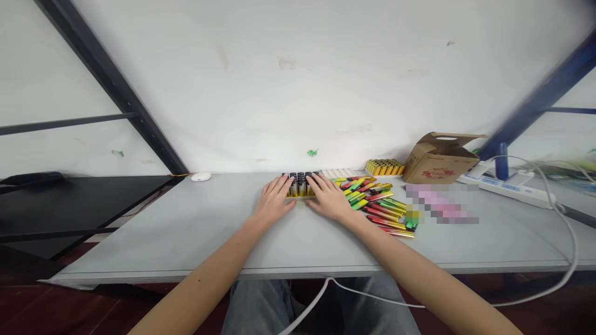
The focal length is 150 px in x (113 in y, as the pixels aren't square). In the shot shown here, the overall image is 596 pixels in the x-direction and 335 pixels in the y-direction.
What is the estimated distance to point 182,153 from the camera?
551 mm

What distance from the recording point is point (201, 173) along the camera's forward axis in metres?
0.549

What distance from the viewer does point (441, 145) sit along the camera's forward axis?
1.562 ft

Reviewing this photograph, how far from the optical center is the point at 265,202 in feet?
1.139

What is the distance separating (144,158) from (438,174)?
3.412 ft

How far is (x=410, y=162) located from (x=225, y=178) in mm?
697

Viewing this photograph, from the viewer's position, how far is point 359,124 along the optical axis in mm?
482

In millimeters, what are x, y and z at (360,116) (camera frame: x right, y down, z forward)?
(184, -211, 462)

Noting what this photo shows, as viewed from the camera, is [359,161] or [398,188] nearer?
[398,188]

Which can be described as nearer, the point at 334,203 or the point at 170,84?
the point at 334,203

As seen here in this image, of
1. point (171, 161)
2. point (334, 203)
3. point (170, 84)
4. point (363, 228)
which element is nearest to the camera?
point (363, 228)

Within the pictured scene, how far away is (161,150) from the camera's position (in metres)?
0.503

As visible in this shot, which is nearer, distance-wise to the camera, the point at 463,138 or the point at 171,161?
the point at 463,138

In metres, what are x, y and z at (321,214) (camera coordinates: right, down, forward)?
(0.050, 0.146, 0.356)

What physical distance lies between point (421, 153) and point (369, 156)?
0.158m

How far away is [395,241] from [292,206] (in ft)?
0.771

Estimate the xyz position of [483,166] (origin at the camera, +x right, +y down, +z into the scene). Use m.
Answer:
(0.598, -0.008, 0.486)

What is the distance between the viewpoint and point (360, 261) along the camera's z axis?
27.6cm

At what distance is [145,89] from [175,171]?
0.345m

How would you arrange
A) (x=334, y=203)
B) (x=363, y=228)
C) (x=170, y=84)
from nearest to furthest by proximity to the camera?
1. (x=363, y=228)
2. (x=334, y=203)
3. (x=170, y=84)

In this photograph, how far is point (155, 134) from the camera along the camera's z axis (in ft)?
1.537

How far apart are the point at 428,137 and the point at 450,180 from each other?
198 mm

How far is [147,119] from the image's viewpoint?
440mm
